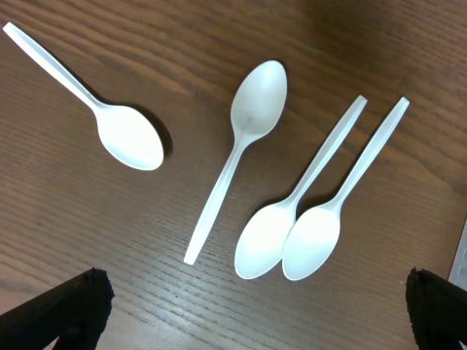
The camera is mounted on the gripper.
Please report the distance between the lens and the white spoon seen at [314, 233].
~23.9 centimetres
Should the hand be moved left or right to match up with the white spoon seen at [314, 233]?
Right
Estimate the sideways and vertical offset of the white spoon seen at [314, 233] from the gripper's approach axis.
4.6 centimetres to the right, 7.3 centimetres down
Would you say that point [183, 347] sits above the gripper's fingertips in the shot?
No
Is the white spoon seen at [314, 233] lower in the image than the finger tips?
No
